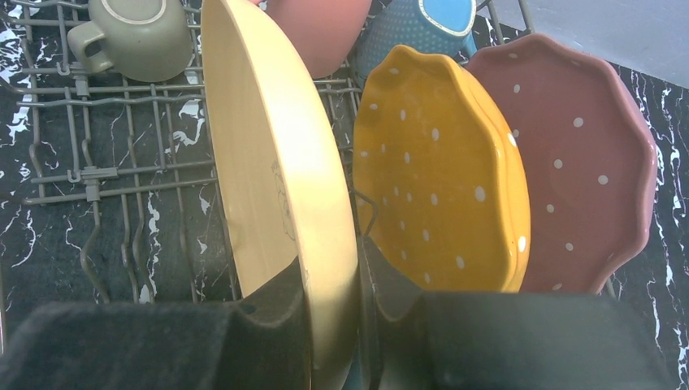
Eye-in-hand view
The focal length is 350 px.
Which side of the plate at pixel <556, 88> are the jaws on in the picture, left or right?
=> left
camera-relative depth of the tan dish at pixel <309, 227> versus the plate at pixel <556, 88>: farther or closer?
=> closer
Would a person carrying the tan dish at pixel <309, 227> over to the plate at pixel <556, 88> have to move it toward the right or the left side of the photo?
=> right
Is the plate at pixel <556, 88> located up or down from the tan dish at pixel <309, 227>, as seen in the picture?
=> up
